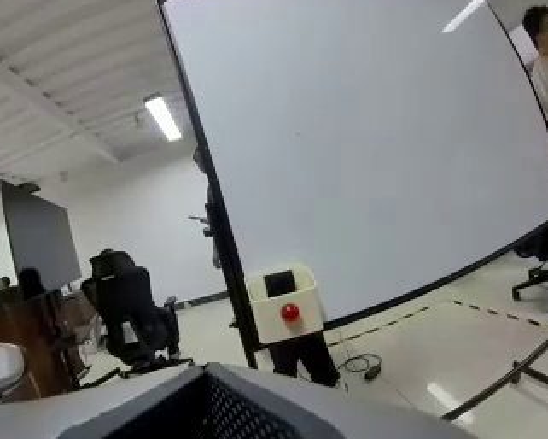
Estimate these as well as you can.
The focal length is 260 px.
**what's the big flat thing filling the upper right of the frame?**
It's a whiteboard with a dark frame.

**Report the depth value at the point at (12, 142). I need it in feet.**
6.6

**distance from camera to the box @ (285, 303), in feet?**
1.4

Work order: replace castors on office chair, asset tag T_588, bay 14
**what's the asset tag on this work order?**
T_588

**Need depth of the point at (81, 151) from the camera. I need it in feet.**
9.9

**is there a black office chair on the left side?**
Yes, there is.

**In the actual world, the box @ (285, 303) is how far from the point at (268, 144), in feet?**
1.0

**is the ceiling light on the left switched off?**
No, it's lit.

